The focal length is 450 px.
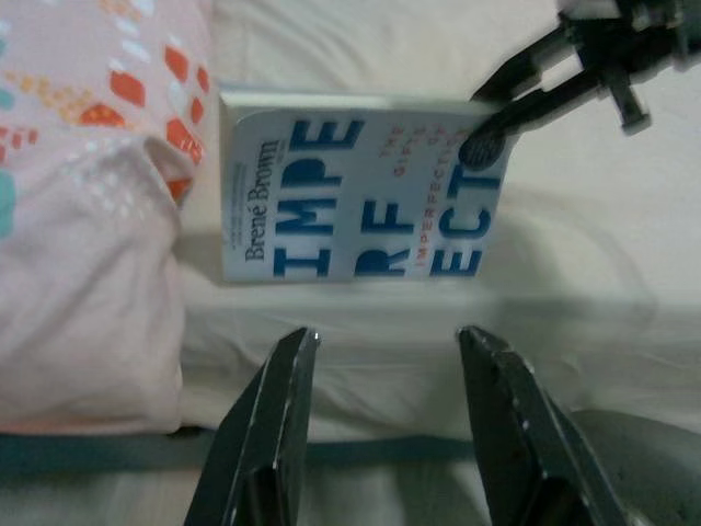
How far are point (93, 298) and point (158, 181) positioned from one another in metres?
0.08

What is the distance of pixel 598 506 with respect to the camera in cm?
6.4

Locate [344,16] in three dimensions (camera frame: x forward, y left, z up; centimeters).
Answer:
(59.4, 1.2, 32.9)

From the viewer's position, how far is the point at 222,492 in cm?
6.3

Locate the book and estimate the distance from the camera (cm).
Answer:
(352, 187), 28.4 cm

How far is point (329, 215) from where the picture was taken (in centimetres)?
29.5

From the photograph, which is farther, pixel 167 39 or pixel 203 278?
pixel 167 39

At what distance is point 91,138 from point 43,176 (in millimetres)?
38

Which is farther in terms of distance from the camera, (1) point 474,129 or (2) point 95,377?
(1) point 474,129

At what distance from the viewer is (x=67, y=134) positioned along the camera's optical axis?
24.6 cm

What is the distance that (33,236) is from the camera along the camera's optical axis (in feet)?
0.72

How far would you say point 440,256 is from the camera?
1.096ft

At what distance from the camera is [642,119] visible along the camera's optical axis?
0.24 meters

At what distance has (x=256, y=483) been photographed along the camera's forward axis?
0.219 feet

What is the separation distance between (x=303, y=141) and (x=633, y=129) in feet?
0.59

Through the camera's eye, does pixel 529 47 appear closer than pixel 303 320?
Yes

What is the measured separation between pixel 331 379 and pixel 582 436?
0.30 metres

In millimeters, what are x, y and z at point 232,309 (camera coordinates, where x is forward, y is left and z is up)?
(311, 83, -31)
